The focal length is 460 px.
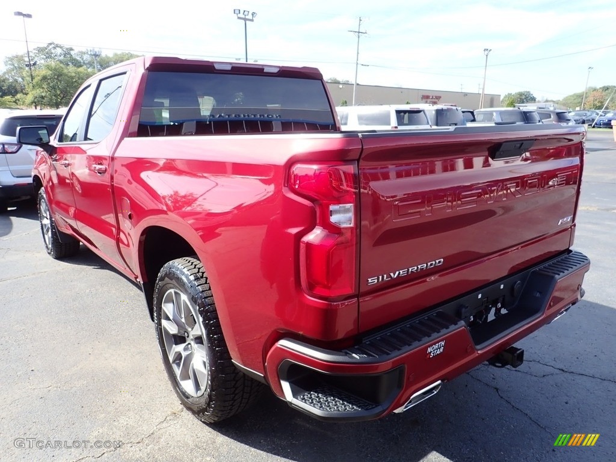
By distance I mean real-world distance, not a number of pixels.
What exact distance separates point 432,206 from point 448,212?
130 mm

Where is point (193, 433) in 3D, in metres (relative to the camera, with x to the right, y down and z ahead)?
(-0.65, 1.14, 2.58)

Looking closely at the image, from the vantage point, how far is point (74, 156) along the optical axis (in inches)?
154

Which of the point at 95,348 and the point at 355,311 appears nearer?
the point at 355,311

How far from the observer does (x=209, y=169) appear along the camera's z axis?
2.16 metres

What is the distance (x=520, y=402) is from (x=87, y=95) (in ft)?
13.9

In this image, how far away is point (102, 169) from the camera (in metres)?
3.29

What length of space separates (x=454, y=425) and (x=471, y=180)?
146 cm

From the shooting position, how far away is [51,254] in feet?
19.1

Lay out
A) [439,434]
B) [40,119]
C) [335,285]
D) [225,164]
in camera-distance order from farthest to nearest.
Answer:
[40,119]
[439,434]
[225,164]
[335,285]

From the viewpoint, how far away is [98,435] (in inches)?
101

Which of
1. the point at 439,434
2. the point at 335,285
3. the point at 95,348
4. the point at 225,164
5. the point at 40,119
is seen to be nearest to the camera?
the point at 335,285

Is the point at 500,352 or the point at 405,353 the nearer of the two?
the point at 405,353

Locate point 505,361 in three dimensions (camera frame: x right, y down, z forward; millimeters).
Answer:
(1097, 723, 2543)

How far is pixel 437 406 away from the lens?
2826mm

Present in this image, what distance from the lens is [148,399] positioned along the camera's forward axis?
9.49 feet

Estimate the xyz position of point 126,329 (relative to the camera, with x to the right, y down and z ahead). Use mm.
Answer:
(-1519, 829, 3836)

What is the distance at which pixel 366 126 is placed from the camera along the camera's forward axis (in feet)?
48.1

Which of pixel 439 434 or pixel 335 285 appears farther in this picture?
pixel 439 434

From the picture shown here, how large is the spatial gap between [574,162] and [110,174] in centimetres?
300

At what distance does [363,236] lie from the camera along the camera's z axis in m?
1.77

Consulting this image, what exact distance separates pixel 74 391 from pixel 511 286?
2800 millimetres

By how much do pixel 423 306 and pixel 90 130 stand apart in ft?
10.3
